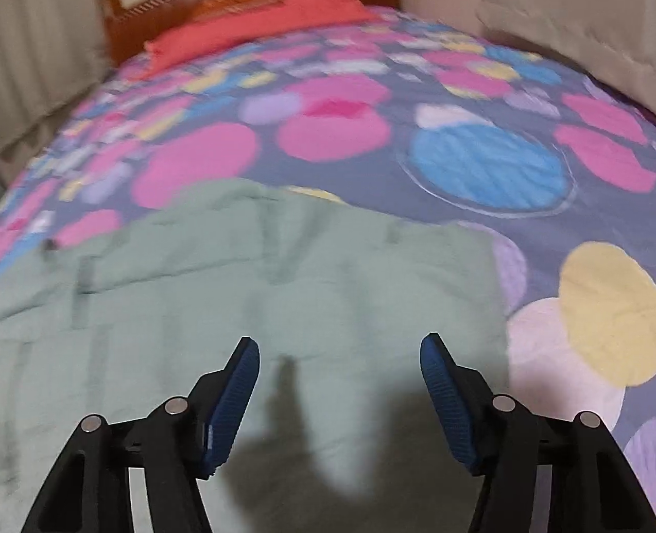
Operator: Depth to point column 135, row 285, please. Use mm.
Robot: Roughly 183 mm.
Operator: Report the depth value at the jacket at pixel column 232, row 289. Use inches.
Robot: I'd estimate 6.9 in.
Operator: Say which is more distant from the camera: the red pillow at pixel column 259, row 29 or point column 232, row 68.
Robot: The red pillow at pixel column 259, row 29, it's more distant.
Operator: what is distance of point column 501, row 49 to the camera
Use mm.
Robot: The camera is 515 mm from point column 501, row 49.
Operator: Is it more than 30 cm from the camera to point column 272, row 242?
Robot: no
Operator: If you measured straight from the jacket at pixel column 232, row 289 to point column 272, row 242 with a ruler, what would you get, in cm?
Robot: ~3.9 cm
